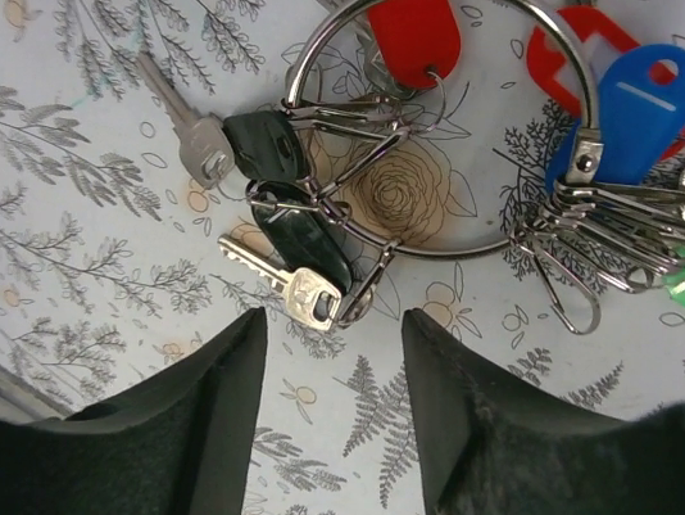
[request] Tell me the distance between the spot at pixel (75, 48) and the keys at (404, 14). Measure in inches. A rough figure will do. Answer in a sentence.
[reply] Going straight from the spot at pixel (75, 48) to the keys at (404, 14) covers 5 inches.
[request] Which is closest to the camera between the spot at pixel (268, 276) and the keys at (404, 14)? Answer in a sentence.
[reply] Between the spot at pixel (268, 276) and the keys at (404, 14), the one that comes first in depth is the keys at (404, 14).
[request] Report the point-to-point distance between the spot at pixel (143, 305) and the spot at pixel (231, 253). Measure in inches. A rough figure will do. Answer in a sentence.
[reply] From the spot at pixel (143, 305) to the spot at pixel (231, 253) it is 2 inches.
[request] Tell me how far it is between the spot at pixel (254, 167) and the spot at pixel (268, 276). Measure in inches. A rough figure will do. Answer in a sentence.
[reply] The spot at pixel (268, 276) lies at a distance from the spot at pixel (254, 167) of about 2 inches.
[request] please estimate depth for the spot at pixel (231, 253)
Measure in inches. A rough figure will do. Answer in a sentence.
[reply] The spot at pixel (231, 253) has a depth from the camera of 8 inches.
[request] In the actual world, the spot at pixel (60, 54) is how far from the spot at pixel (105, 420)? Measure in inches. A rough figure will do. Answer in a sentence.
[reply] A straight line from the spot at pixel (60, 54) to the spot at pixel (105, 420) would be 7 inches long.
